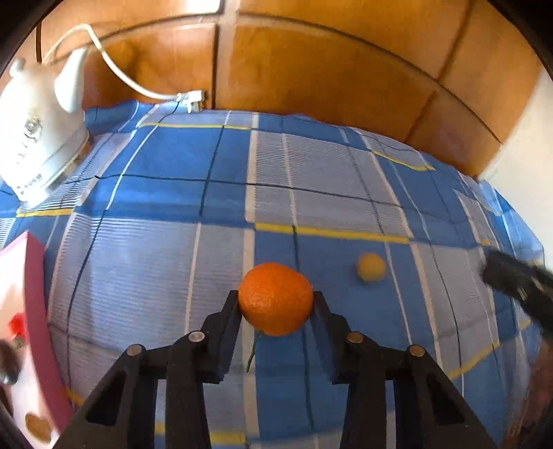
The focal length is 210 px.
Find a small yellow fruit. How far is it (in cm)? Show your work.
Pixel: (371, 267)
Edges: (371, 252), (371, 282)
Span in pixels = 282 − 252 = 30 px
Physical span ≈ 2.3 cm
Depth = focal length × physical span ÷ span in pixels = 210 × 2.3 ÷ 30 = 16.1 cm
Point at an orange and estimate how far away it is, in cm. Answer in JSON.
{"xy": [277, 299], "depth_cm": 9.8}
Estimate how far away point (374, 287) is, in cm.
16.3
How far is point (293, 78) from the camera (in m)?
0.259
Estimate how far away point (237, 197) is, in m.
0.183
